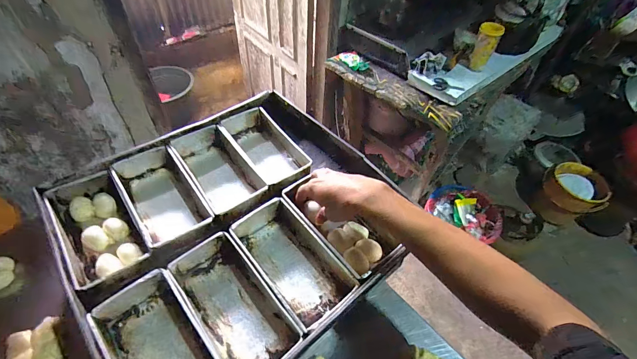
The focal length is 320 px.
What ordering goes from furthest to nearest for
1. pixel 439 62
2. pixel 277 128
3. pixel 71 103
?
pixel 439 62, pixel 71 103, pixel 277 128

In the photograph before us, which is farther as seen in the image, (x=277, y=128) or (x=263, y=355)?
(x=277, y=128)

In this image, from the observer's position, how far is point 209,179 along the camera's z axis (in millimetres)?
600

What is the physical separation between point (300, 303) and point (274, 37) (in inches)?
63.76

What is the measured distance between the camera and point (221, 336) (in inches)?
16.90

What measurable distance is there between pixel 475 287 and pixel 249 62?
2131mm

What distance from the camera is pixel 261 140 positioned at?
0.679 meters

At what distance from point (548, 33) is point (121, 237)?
5.990ft

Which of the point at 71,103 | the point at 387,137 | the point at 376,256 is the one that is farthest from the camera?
the point at 387,137

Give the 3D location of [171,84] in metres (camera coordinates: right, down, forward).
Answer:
(-1.099, -0.707, 2.361)

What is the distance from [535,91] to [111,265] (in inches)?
94.61

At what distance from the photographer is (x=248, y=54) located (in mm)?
2124

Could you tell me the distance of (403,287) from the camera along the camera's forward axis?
0.804 m

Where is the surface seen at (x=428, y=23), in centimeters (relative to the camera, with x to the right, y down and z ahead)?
(48.5, -68.7, 139.4)

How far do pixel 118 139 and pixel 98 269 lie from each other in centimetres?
75.7

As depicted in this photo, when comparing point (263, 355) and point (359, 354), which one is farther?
point (359, 354)

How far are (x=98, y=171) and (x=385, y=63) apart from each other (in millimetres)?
1179

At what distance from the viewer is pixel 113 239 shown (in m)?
0.496

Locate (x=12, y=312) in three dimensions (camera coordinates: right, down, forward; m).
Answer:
(-0.549, 0.238, 0.568)

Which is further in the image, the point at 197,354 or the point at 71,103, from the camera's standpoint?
the point at 71,103

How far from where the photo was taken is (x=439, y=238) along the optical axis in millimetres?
370

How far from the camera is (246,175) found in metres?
0.597

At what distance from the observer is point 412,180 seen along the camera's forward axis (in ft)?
5.743
